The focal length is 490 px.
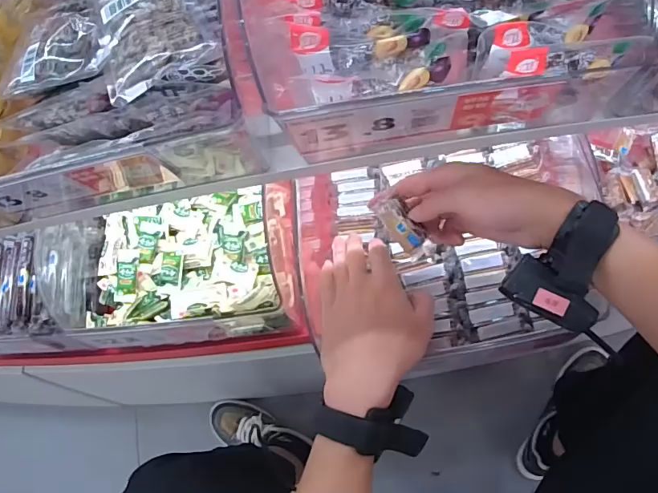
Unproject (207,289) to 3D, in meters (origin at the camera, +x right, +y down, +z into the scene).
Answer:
(-0.128, 0.046, 0.505)

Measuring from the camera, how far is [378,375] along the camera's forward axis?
34.0 cm

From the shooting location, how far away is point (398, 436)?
332 millimetres

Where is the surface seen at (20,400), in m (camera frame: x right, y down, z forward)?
(-0.769, 0.390, 1.003)

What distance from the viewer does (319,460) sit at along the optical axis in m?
0.330

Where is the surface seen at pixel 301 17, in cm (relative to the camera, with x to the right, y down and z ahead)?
(-2.0, -14.6, 29.1)

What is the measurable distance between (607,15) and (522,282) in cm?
22.3

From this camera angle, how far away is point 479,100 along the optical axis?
0.908 ft

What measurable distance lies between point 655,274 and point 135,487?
0.497 meters

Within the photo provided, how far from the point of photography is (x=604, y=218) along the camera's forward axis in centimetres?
28.8

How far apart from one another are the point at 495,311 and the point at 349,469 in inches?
7.47

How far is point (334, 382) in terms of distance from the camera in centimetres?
35.6

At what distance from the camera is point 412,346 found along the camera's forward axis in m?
0.356

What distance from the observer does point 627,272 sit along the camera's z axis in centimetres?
27.9

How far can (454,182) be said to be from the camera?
343mm

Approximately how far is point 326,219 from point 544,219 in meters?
0.255
